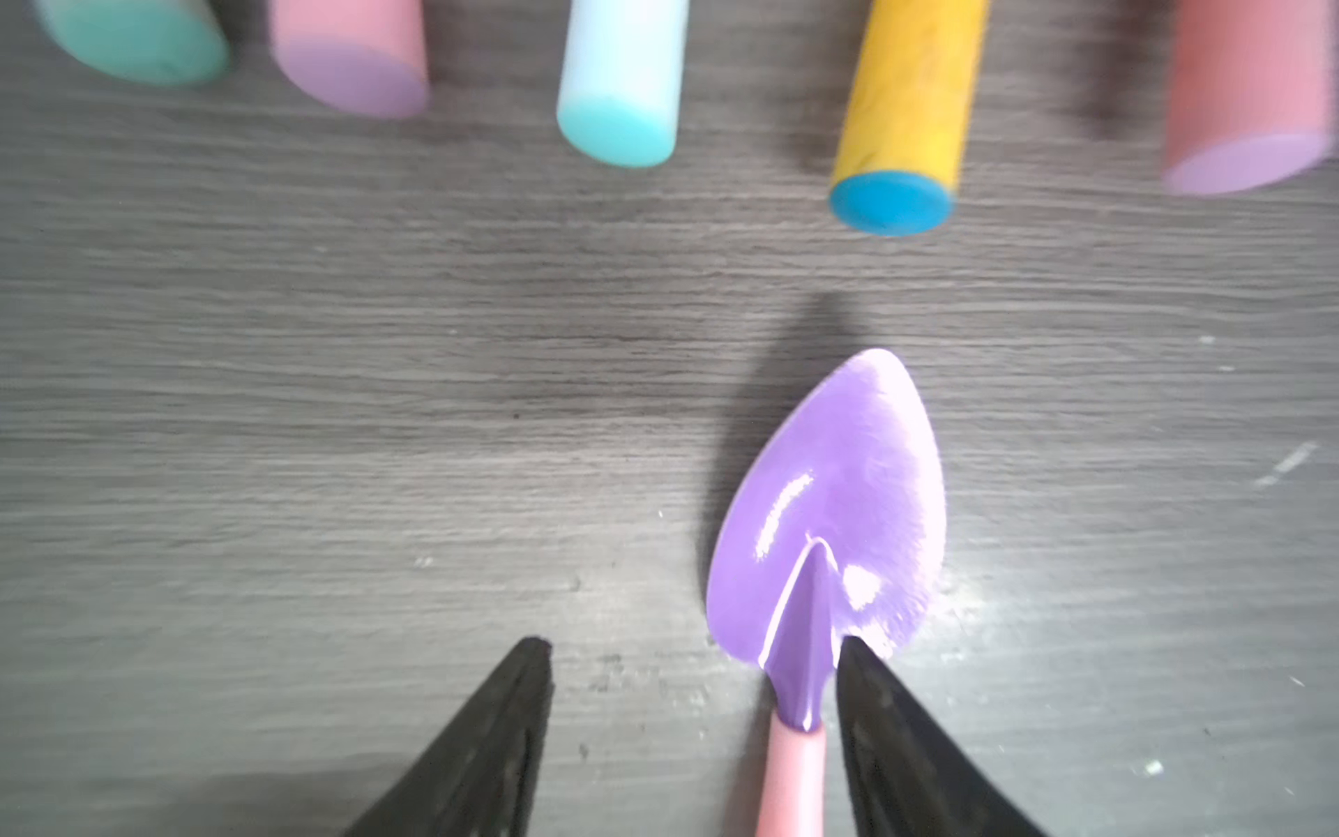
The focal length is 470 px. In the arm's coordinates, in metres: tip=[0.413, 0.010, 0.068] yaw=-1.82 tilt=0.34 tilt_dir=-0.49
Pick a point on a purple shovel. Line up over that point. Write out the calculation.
Purple shovel: at (833, 508)
Spot straight below the gripper: (669, 557)
Gap right in the image ~ 0.045 m
Gap up in the image ~ 0.018 m
Image right, in the arm's axes = (cos(yaw), sin(yaw)) = (cos(-1.82), sin(-1.82)) = (-0.247, -0.969)
Image up, in the arm's axes = (-sin(yaw), cos(yaw)) = (0.969, -0.247)
Move = gap right * image right + gap up * image up = 0.045 * (-0.247, -0.969) + 0.018 * (0.969, -0.247) = (0.006, -0.048) m
Goal = tip + move = (0.413, 0.010) + (0.006, -0.048) = (0.419, -0.038) m
Length of the move = sqrt(0.006**2 + (-0.048)**2) = 0.048 m
Already lined up (within 0.02 m)? 0.048 >= 0.02, so no
